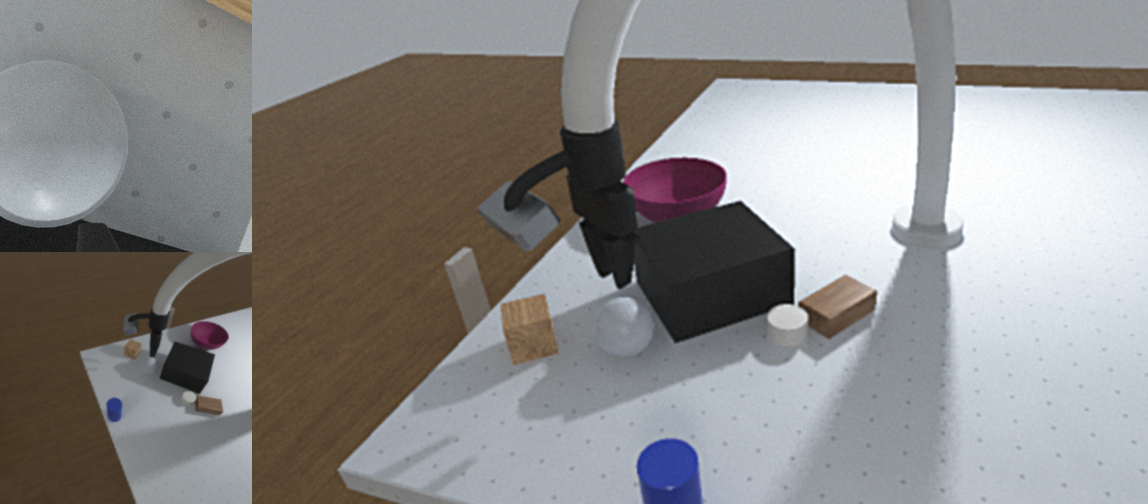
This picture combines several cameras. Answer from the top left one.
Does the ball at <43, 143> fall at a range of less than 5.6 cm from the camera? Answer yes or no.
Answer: No.
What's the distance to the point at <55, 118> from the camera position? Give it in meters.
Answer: 0.132 m.
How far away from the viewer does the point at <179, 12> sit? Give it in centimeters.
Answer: 17.6 cm.
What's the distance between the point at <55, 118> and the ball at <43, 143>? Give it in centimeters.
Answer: 0.9 cm.
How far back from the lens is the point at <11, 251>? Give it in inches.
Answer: 6.8 in.
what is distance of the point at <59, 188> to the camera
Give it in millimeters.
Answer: 134 mm.
